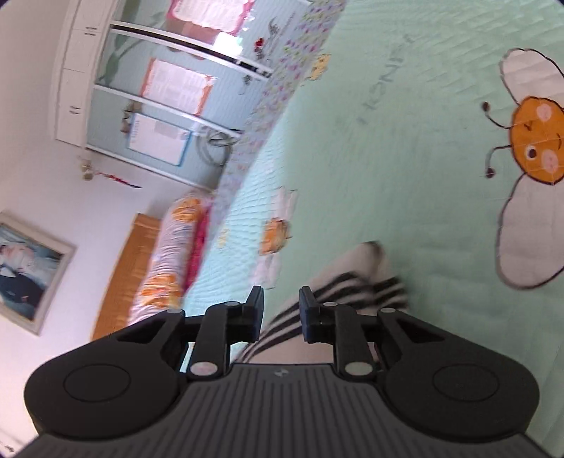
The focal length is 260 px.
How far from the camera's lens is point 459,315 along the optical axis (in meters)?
0.100

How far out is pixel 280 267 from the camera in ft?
0.985

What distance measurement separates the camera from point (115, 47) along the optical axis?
154.6cm

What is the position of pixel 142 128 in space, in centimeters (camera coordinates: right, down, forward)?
(-138.9, -101.0, 218.8)

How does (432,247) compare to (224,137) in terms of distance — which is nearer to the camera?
(432,247)

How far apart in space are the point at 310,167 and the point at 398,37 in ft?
0.649

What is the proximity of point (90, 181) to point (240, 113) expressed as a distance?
4.942 feet

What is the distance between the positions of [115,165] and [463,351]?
2.733 m

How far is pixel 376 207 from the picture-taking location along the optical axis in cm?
18.4

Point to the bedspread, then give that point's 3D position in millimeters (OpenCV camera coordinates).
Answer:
(387, 159), at (81, -56, 189)

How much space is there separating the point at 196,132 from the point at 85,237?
139.4cm

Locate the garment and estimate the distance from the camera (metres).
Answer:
[353,278], 0.150 metres

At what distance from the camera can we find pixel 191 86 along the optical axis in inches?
77.55

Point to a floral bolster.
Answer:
(165, 260)

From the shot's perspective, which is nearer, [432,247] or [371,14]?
[432,247]

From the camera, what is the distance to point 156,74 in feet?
6.025

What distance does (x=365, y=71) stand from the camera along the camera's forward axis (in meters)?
0.261

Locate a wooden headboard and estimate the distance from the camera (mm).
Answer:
(120, 271), 1328 mm

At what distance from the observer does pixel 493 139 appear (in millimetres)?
103

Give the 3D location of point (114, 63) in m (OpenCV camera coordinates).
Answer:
(-1.542, -1.519, 1.664)

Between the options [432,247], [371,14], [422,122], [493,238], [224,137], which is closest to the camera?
[493,238]
